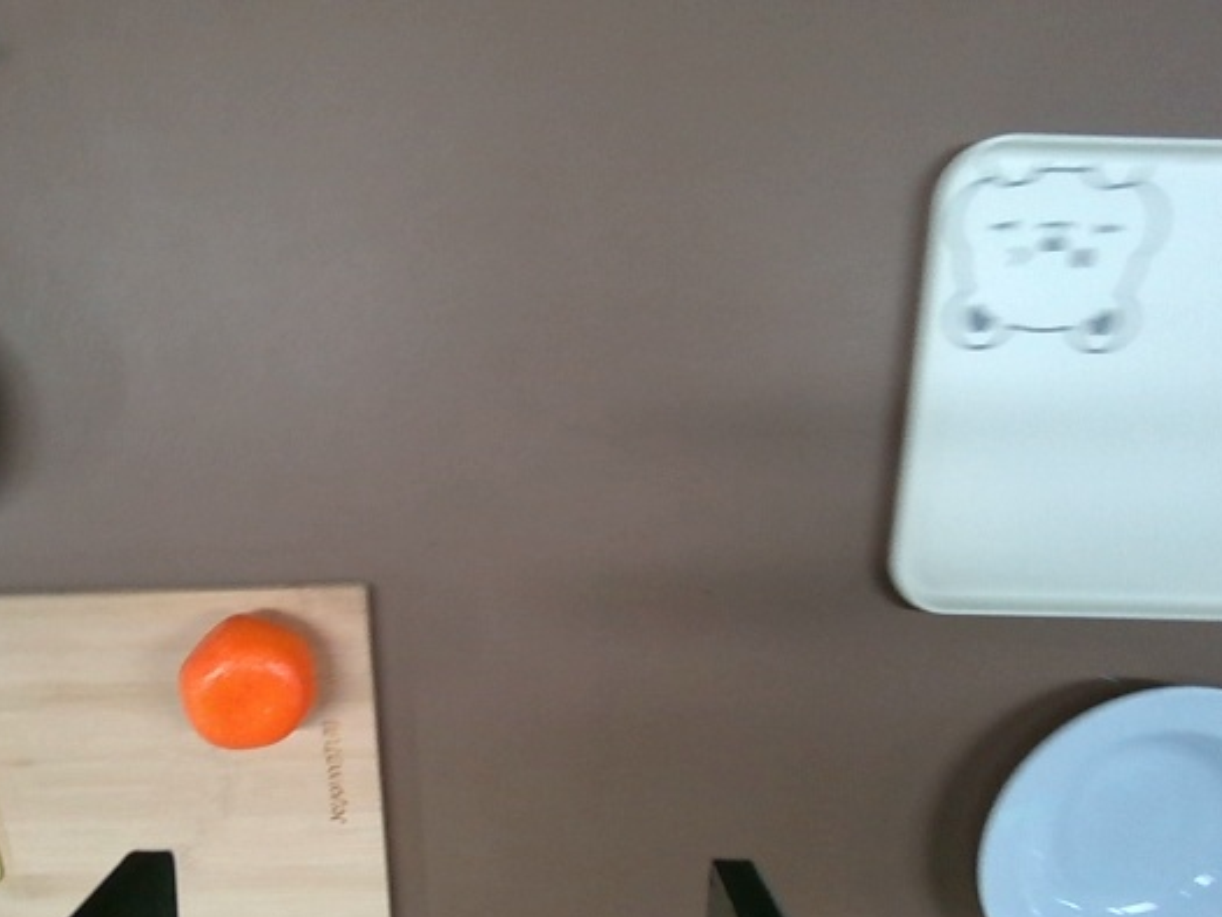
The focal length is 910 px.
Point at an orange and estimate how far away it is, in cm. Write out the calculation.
Position in the image: (247, 685)
Opposite edges: (180, 681), (315, 681)
Apparent span = 315 − 180 = 135 px
Real span ≈ 7.2 cm
Depth = focal length × real span / apparent span = 910 × 7.2 / 135 = 48.5 cm
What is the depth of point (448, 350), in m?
0.51
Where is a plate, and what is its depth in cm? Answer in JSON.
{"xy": [1111, 832], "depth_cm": 57.1}
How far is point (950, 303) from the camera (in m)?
0.50
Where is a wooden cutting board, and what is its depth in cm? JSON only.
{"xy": [82, 755], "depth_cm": 55.8}
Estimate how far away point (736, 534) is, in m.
0.54
